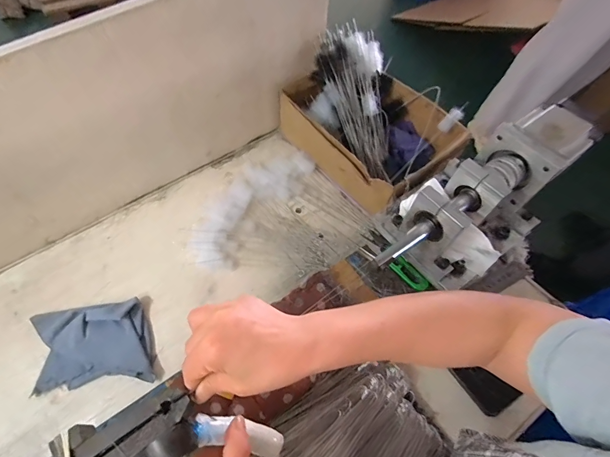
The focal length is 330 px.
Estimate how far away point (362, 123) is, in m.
0.50
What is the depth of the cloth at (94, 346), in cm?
46.0
